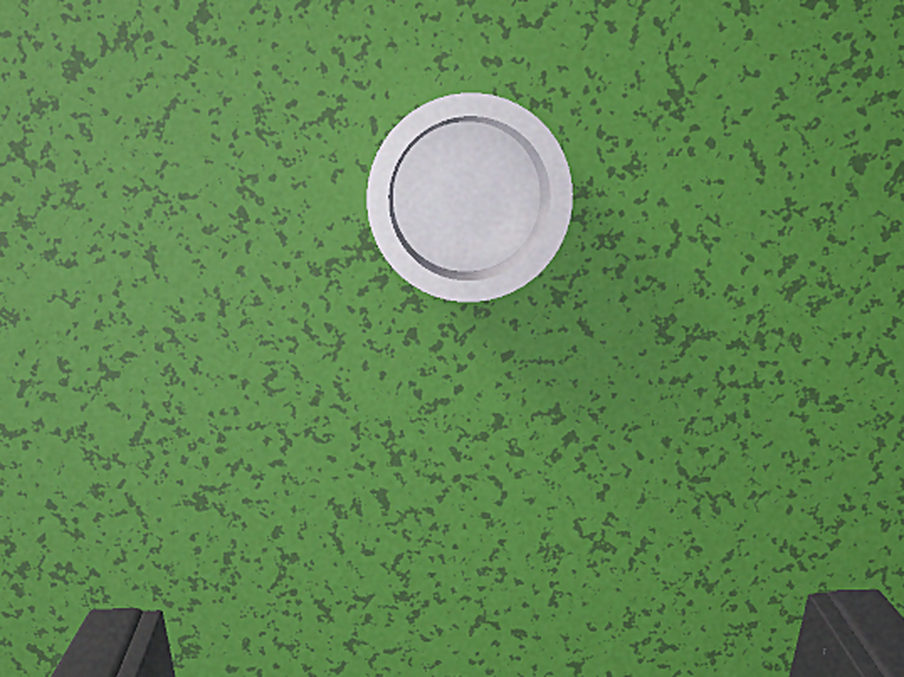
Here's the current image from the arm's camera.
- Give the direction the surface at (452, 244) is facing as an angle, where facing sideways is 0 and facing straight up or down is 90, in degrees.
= 90
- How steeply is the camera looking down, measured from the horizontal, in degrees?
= 78
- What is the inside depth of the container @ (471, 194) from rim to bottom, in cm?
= 1
